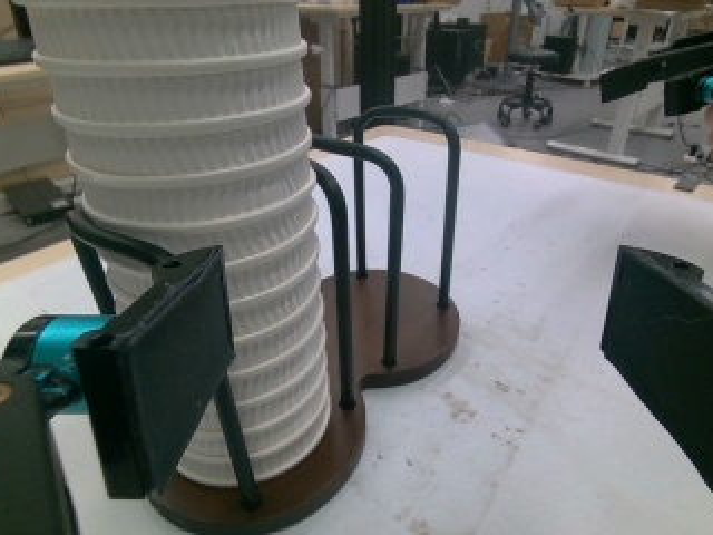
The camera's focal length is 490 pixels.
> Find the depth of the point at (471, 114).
about 3316 millimeters
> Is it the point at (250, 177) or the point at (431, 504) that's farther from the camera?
the point at (431, 504)
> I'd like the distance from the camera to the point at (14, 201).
about 2074 millimeters
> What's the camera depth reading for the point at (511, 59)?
about 3141 millimeters
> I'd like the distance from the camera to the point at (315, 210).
about 183 millimeters
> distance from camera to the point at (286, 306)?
about 175 millimeters
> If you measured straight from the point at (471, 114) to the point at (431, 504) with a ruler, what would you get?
about 3404 millimeters
